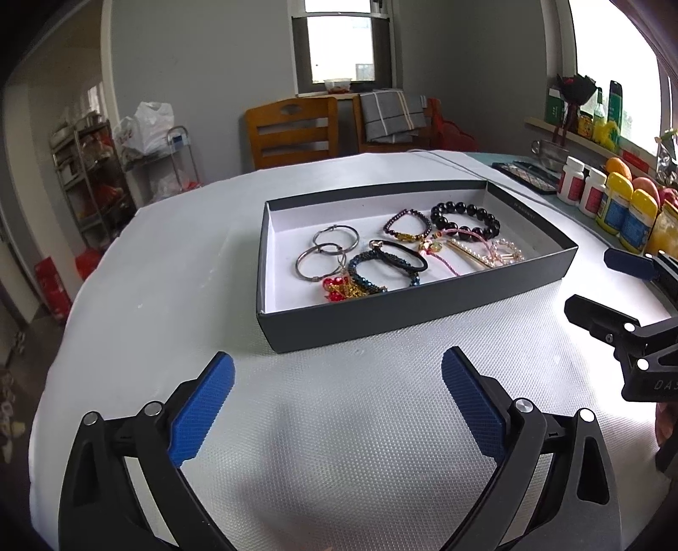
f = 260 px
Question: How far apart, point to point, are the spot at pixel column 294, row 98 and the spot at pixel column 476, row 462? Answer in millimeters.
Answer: 1260 mm

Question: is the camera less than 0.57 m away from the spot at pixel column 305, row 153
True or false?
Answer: false

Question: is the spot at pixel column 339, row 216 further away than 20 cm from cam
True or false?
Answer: true

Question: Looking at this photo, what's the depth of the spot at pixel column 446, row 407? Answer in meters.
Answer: 0.131 m

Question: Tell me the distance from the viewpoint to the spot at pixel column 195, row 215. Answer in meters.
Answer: 0.366 m

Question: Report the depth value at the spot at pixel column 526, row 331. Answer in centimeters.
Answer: 16.3 cm

